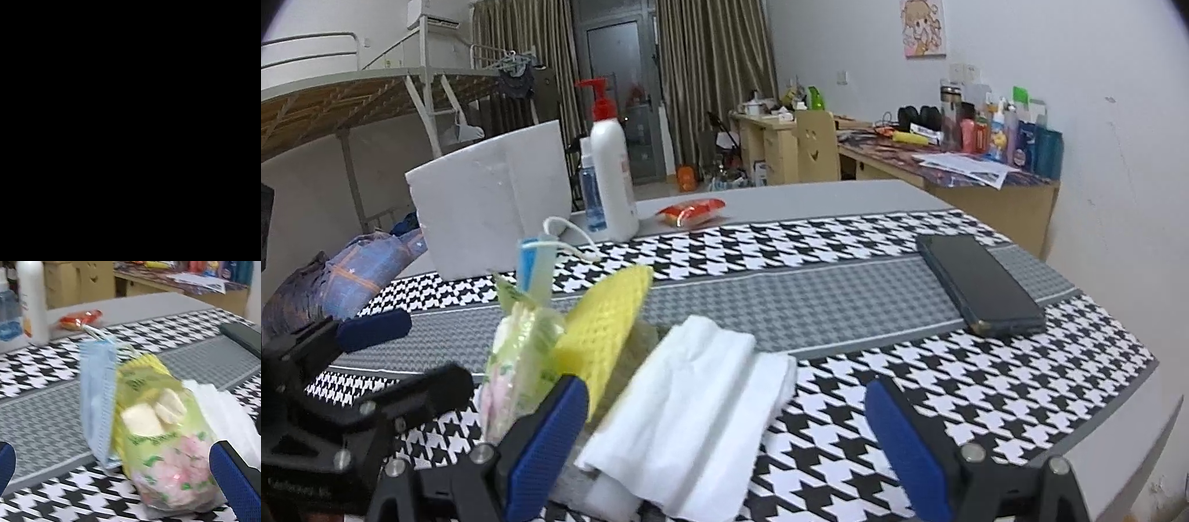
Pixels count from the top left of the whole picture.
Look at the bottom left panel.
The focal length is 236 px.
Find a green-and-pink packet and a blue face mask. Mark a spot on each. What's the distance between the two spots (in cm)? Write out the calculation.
Green-and-pink packet: pixel (163, 452), depth ≈ 13.1 cm
Blue face mask: pixel (96, 398), depth ≈ 17.9 cm
Difference across the image ≈ 5.0 cm
Depth difference = 17.9 − 13.1 = 4.8 cm
Distance = √(difference across the image² + depth difference²) = √(5.0² + 4.8²) = 6.9 cm
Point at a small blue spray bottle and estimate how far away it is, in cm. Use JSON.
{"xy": [4, 311], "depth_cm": 36.6}
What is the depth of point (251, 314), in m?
1.078
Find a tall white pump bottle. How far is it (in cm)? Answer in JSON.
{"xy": [31, 284], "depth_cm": 31.1}
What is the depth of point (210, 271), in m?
1.087
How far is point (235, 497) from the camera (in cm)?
7.8
